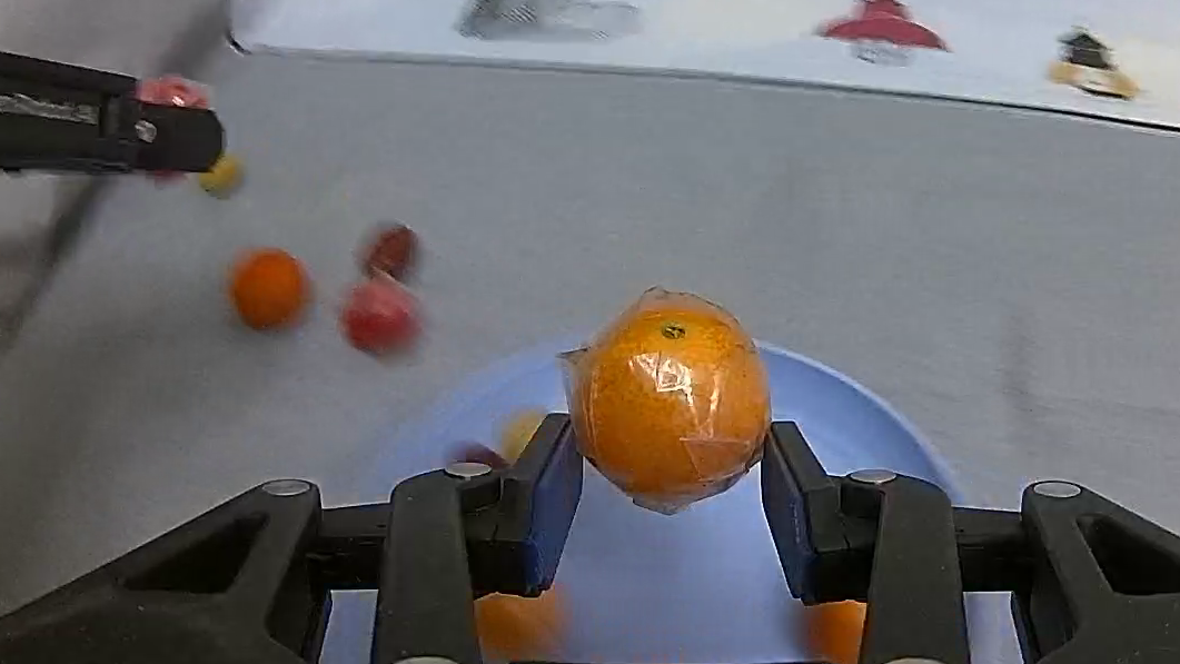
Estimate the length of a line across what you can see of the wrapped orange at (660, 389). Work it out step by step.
Real span ≈ 3.4 cm
Edge pixels: (609, 324), (734, 483)
Span in the image = sqrt((734 - 609)^2 + (483 - 324)^2) = 202 px
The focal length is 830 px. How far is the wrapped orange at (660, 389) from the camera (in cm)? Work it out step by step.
Depth = focal length * real span / span in the image = 830 * 3.4 / 202 = 14.0 cm
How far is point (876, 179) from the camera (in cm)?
40.5
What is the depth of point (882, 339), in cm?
33.1
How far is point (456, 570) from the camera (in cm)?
7.5
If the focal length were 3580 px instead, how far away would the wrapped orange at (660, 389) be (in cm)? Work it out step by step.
Depth = focal length * real span / span in the image = 3580 * 3.4 / 202 = 60.3 cm
